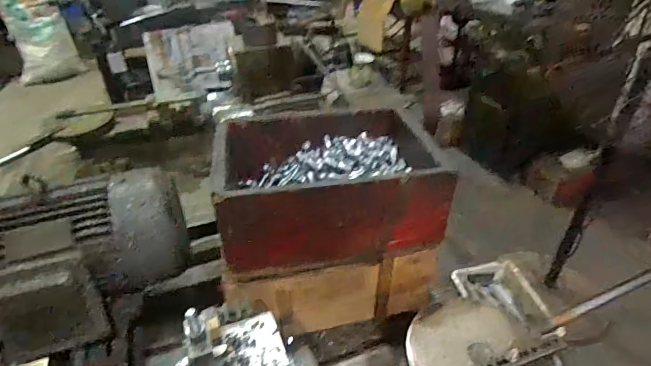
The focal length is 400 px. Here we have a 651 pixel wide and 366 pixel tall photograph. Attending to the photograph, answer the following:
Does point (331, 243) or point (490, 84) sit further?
point (490, 84)

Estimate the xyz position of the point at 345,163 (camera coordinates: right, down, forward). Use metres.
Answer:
(0.034, -0.032, 0.692)

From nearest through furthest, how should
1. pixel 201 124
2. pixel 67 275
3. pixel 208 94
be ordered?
pixel 67 275, pixel 201 124, pixel 208 94

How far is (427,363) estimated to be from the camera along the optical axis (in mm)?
523

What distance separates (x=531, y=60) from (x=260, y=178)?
1.910m

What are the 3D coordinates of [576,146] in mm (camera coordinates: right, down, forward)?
(1335, -194, 2141)

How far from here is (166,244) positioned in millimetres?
635

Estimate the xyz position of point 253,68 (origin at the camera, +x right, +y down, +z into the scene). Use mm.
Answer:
(-221, -350, 1244)

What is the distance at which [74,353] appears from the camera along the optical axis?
59.9 centimetres

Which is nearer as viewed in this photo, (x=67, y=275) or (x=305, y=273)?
(x=67, y=275)

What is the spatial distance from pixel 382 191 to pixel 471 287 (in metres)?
0.314

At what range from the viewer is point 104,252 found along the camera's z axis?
59.3cm

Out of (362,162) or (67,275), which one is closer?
(67,275)

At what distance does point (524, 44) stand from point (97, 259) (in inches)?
86.91

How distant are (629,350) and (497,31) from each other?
1.603 metres

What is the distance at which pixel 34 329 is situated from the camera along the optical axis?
1.844 feet

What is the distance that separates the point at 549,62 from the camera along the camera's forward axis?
206.9 centimetres

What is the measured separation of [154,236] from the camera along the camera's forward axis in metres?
0.624

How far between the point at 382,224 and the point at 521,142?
203.6 centimetres

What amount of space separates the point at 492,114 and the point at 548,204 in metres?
0.630

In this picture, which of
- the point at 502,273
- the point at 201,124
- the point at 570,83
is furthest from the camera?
the point at 570,83

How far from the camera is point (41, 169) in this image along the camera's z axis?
1288 millimetres

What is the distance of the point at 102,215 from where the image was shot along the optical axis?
60.7 centimetres
